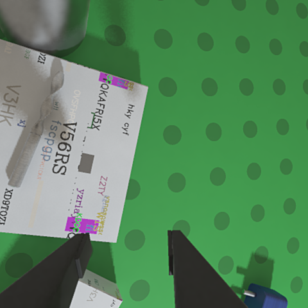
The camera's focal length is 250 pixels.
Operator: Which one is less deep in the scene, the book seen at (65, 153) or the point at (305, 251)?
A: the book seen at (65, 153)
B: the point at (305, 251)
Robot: A
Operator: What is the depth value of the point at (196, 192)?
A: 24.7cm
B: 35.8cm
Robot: A
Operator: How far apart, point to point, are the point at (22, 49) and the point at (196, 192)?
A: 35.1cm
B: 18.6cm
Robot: B
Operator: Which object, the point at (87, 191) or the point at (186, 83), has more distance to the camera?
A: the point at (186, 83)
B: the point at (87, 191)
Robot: A
